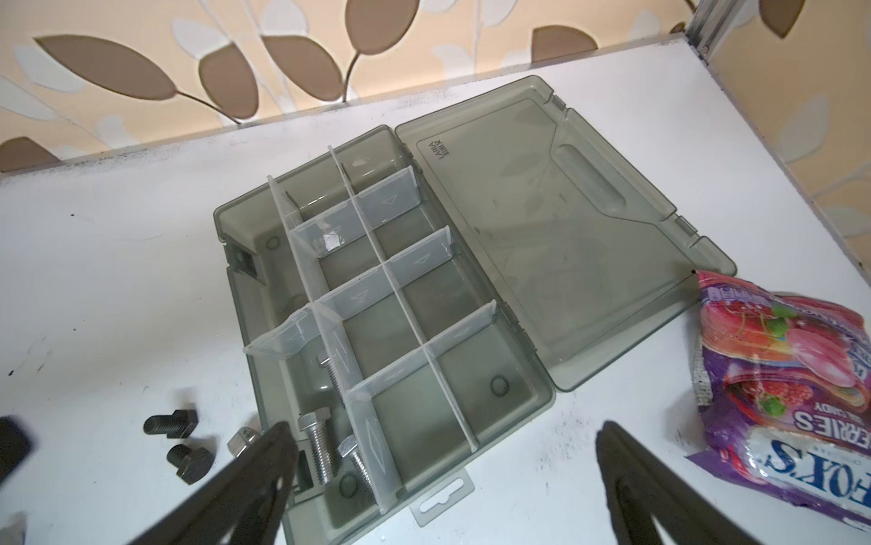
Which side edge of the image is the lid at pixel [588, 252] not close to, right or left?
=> left
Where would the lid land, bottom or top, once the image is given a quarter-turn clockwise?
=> bottom
